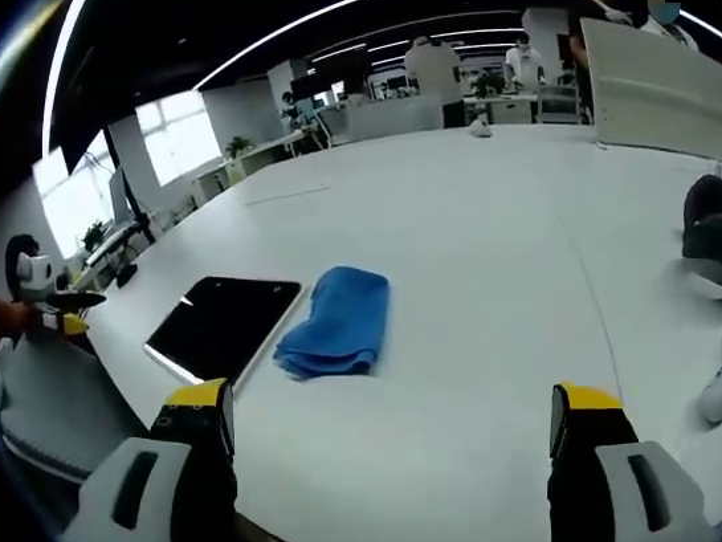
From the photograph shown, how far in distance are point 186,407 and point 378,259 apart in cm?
26.3

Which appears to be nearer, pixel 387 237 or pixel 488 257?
pixel 488 257

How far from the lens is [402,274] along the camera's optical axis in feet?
0.926

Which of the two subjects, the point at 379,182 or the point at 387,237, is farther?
the point at 379,182

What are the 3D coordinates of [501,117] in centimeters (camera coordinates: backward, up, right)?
(-208.6, 144.7, 130.2)

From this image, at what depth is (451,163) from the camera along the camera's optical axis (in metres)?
0.543

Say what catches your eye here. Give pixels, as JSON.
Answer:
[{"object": "mirror", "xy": [223, 325]}]

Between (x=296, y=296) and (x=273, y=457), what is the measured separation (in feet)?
0.570

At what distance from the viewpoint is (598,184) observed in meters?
0.315

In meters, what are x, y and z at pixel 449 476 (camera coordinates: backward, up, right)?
(-0.122, -0.119, 0.048)

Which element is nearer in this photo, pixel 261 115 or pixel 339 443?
pixel 339 443

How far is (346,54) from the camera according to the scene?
2223 millimetres

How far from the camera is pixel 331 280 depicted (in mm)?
252

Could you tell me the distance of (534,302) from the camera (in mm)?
200

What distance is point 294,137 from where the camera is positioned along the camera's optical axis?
376.8 centimetres

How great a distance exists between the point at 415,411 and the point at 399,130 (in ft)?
3.867

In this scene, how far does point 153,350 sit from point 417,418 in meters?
0.348

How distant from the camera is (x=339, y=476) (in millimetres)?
140
